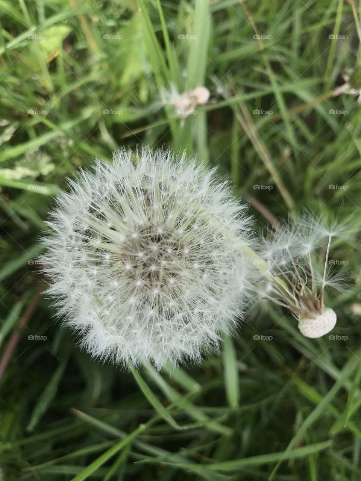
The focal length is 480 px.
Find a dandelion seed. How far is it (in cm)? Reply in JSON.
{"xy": [148, 257], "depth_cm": 10.8}
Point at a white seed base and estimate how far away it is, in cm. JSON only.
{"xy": [318, 324], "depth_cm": 10.9}
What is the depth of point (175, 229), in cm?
10.9
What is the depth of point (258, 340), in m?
0.143
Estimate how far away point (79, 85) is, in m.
0.142
